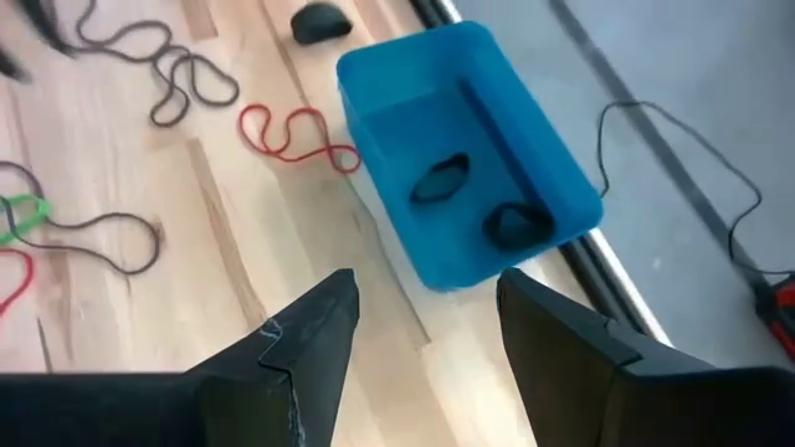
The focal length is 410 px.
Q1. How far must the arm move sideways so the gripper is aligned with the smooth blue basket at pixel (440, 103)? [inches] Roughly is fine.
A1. right by 1 inch

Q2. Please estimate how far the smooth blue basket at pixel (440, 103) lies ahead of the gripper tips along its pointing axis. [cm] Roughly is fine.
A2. approx. 28 centimeters

